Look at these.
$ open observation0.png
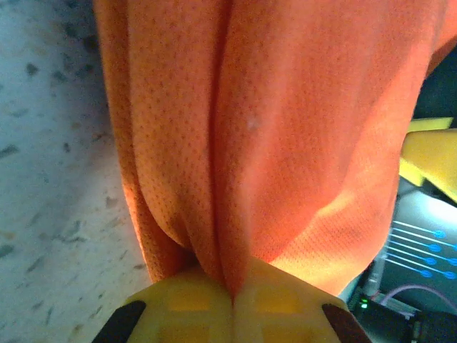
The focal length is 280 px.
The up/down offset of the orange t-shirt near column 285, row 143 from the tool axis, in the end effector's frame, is 4.4 centimeters up.
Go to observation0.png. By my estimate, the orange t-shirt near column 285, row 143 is 7.8 centimeters from the camera.
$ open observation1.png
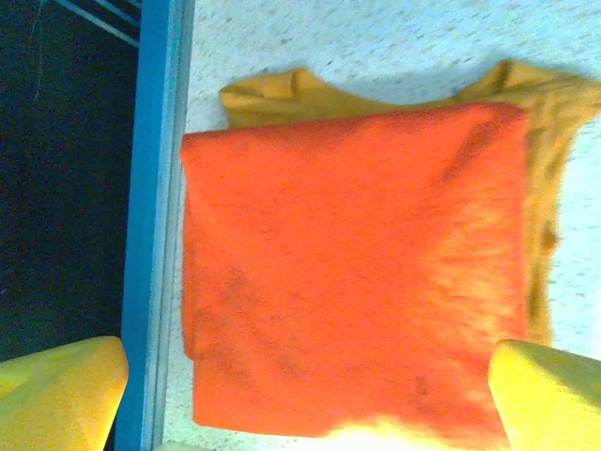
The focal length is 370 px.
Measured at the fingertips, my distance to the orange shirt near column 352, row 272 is 13.2 centimeters.
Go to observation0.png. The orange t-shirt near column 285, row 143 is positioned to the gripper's right.
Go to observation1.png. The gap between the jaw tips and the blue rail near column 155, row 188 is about 28.9 centimeters.
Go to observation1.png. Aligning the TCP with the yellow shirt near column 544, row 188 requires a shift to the right.
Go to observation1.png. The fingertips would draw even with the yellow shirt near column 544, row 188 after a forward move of 12.9 centimeters.
